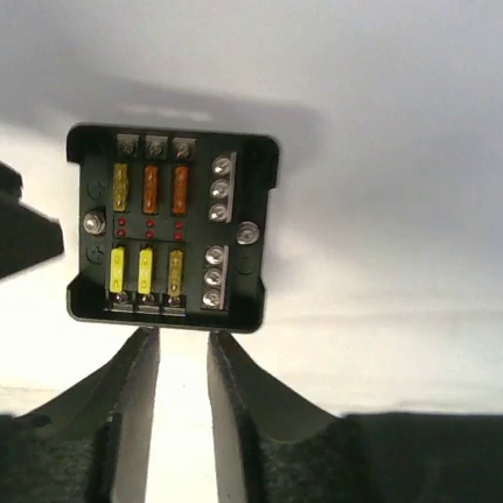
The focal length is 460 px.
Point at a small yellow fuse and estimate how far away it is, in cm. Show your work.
Position in the image: (121, 168)
Opposite edges: (120, 163), (120, 211)
Apparent size = 211 − 163 = 48 px
Actual size ≈ 2.0 cm
Depth = focal length × actual size ÷ apparent size = 460 × 2.0 ÷ 48 = 19.2 cm
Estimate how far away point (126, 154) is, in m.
0.19
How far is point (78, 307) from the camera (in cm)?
20.6
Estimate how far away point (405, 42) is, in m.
0.20
